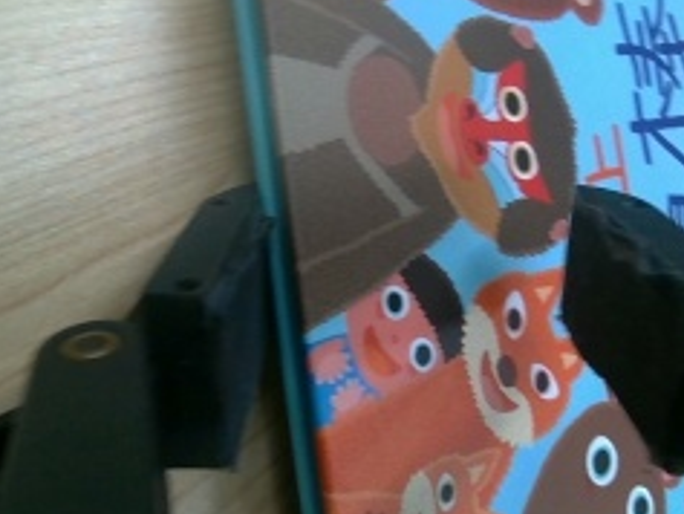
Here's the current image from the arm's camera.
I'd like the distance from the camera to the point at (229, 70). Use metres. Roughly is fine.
0.11
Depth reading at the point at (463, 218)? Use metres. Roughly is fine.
0.11
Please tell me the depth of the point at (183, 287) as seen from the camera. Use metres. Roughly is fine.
0.07
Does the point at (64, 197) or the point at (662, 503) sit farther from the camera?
point at (662, 503)
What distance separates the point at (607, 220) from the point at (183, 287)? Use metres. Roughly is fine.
0.06
